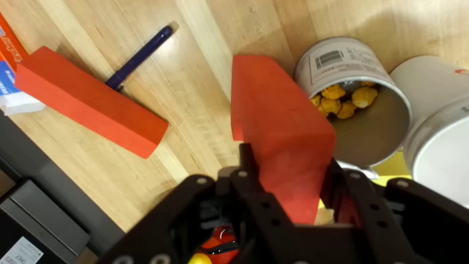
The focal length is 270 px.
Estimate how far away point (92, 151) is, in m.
0.384
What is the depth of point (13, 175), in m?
2.028
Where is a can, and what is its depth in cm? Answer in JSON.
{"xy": [339, 61], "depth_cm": 20.0}
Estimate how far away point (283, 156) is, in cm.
13.1
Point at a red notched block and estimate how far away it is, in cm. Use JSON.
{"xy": [51, 80], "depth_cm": 25.9}
